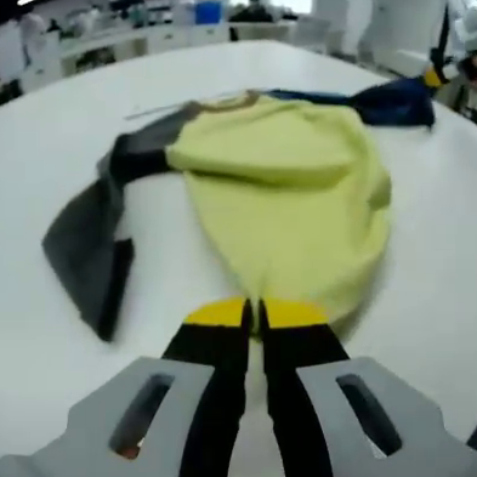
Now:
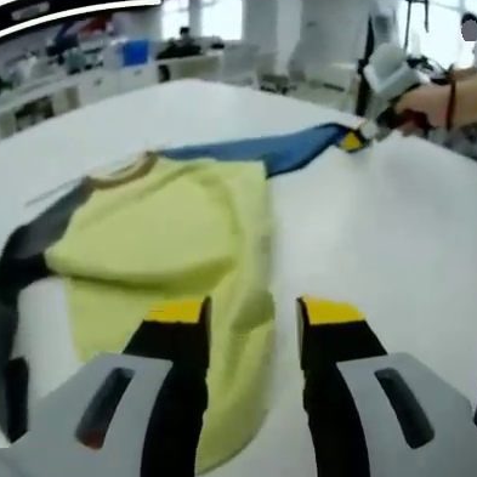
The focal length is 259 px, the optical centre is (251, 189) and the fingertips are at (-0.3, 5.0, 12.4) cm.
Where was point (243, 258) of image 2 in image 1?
[360, 165]
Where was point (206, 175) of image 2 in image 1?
[308, 111]
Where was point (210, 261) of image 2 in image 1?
[332, 165]
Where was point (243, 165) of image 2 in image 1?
[338, 108]
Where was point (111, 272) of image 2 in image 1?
[236, 168]
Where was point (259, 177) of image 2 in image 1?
[355, 119]
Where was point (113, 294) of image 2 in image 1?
[238, 186]
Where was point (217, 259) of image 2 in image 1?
[339, 164]
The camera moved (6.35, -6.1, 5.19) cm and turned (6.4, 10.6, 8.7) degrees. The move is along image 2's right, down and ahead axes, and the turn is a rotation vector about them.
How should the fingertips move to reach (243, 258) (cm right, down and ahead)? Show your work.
Same point in image 1: (360, 165)
Lens distortion: small
With the camera's turn undone = (360, 165) rotated by (-6.4, -10.6, -8.7) degrees = (304, 183)
Shift in y = 183 - 258 = -75 px
Pixels from centre = 183 - 189 = -6 px
Depth = (focal length * move down - pixels from centre * move ahead) / shift = (259 * (-6.1) - (-6) * 5.19) / (-75) = (-1579.9 - (-31.14)) / (-75) = -1548.76 / (-75) = 20.7 cm
Right of the camera ~ -0.6 cm
Down from the camera ~ 5.7 cm
Offset = (right, down, depth) - fingertips = (-0.6, 5.7, 20.7) - (-0.3, 5.0, 12.4) = (-0.3, 0.7, 8.3) cm
Between the fingers? no
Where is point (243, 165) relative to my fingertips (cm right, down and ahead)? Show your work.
Same point in image 1: (338, 108)
Lens distortion: too large to triangulate
Estimated depth ~ 36.4 cm
Right of the camera = (x - centre x) * depth / focal length = (243 - 251) * 36.4 / 259 = -1.1 cm
Down from the camera = (y - centre y) * depth / focal length = (165 - 189) * 36.4 / 259 = -3.4 cm
Offset = (right, down, depth) - fingertips = (-1.1, -3.4, 36.4) - (-0.3, 5.0, 12.4) = (-0.8, -8.4, 24.0) cm
Between the fingers? no
